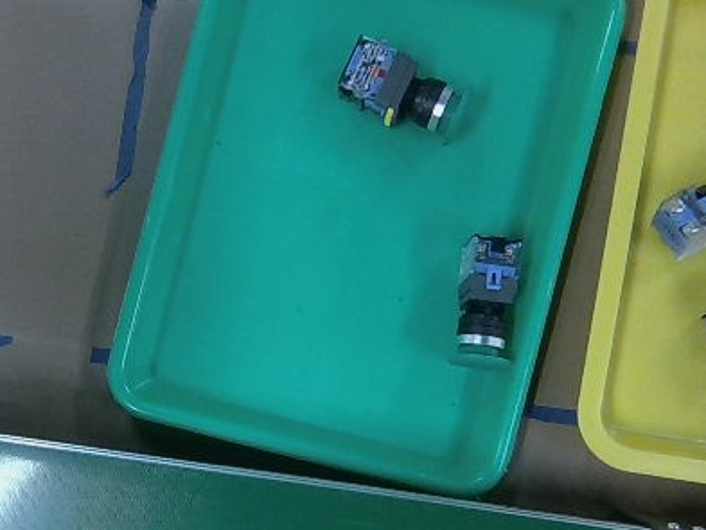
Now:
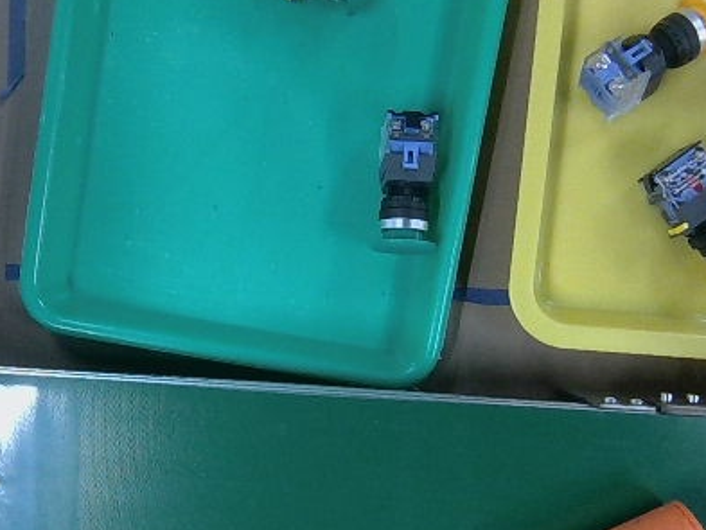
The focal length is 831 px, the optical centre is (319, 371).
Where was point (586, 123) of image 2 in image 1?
[656, 260]
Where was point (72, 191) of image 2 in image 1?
[166, 283]
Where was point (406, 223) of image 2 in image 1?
[484, 340]
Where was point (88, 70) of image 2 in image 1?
[193, 174]
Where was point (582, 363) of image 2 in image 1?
[640, 487]
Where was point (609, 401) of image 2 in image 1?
[673, 527]
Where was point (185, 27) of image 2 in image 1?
[287, 142]
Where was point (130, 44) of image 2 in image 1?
[234, 153]
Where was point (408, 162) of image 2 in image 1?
[491, 283]
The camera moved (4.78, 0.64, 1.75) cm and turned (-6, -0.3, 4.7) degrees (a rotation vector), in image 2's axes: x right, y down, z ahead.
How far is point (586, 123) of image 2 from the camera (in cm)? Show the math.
In image 1: (656, 260)
Lens distortion: small
Without the rotation = (656, 260) rotated by (6, 0.3, -4.7) degrees = (654, 141)
Shift in x = 654 − 586 = 68 px
Pixels from centre = 654 − 319 = 335 px
Depth = (focal length × move right − pixels from centre × move ahead) ÷ shift = (831 × 4.78 − 335 × 1.75) ÷ 68 = (3972.18 − 586.25) ÷ 68 = 3385.93 ÷ 68 = 49.8 cm
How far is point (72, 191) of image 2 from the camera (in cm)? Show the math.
In image 1: (166, 283)
Lens distortion: small
Without the rotation = (166, 283) rotated by (6, 0.3, -4.7) degrees = (158, 207)
Shift in x = 158 − 72 = 86 px
Pixels from centre = 158 − 319 = -161 px
Depth = (focal length × move right − pixels from centre × move ahead) ÷ shift = (831 × 4.78 − (-161) × 1.75) ÷ 86 = (3972.18 − (-281.75)) ÷ 86 = 4253.93 ÷ 86 = 49.5 cm
